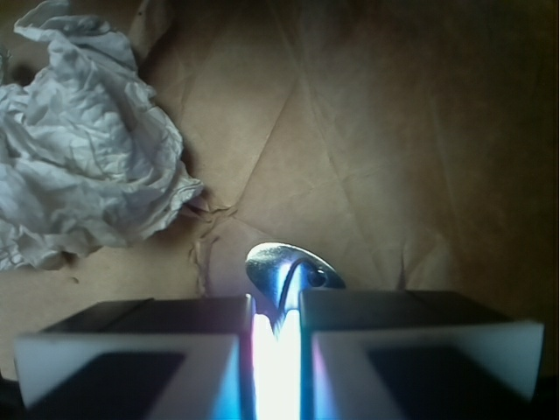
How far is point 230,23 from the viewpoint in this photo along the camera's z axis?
90 millimetres

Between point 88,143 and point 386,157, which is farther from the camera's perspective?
point 386,157

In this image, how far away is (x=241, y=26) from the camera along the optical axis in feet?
0.298

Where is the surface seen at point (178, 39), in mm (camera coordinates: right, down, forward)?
(-27, -54, 86)

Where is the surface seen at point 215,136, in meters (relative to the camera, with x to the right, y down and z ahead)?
(-0.016, -0.025, 0.092)

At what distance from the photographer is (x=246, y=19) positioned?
0.297 ft

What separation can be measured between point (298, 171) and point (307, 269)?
1.26 inches

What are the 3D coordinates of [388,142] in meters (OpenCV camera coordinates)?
(0.038, -0.022, 0.089)

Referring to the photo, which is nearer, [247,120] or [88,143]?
[88,143]

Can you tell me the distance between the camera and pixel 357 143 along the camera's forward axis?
93mm

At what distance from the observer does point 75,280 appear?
8.5 cm

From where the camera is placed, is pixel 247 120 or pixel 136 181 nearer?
pixel 136 181

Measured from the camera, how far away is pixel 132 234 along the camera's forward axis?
6.1cm

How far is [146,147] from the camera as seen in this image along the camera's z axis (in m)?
0.064

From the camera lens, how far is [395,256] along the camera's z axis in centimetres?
9.5

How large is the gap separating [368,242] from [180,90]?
0.078 meters

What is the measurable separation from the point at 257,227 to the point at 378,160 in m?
0.044

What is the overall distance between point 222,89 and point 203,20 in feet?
0.073

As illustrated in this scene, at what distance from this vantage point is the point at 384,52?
81 millimetres

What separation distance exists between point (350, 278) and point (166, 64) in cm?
9.0

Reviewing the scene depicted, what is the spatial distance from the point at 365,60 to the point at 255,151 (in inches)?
1.69
